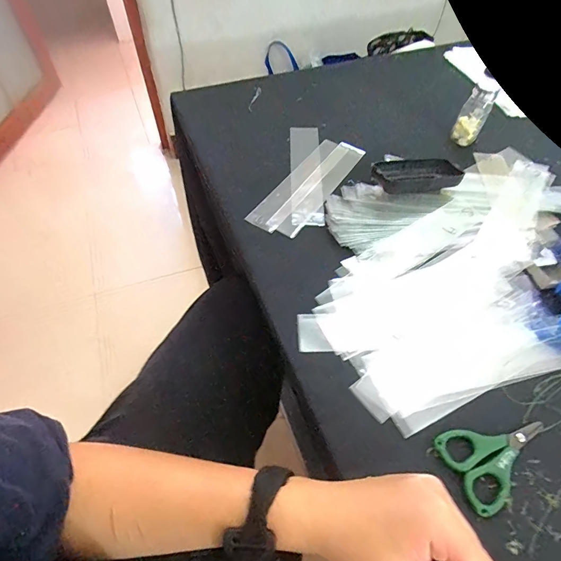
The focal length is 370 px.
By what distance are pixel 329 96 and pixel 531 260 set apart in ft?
1.362

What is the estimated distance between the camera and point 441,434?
12.12 inches

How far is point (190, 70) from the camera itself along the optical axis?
1.193 m

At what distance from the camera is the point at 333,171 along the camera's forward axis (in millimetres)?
483

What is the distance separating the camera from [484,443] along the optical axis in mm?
305

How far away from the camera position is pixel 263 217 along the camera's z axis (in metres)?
0.437

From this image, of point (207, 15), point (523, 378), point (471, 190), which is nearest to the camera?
point (523, 378)

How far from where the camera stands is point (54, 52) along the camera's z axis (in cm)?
107.8

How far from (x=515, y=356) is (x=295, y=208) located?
278 millimetres

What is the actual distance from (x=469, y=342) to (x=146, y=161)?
132.1cm

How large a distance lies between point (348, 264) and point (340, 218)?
5.9 centimetres

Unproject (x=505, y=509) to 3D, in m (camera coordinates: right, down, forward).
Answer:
(0.172, 0.175, 0.282)

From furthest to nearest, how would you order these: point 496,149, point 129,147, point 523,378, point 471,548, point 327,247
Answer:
point 129,147
point 496,149
point 327,247
point 523,378
point 471,548

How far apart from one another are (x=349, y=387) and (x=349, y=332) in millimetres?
53

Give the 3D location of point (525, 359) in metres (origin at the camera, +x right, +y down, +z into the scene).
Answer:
(0.232, 0.075, 0.350)

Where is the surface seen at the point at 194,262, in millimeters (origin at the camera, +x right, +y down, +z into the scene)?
(-301, -64, 1297)

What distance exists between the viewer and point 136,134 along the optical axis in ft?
4.253

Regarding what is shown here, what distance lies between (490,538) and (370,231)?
290 millimetres

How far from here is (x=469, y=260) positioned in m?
0.405

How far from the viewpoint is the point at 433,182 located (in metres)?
0.450

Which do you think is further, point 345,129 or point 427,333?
point 345,129

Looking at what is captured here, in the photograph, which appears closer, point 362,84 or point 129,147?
point 362,84
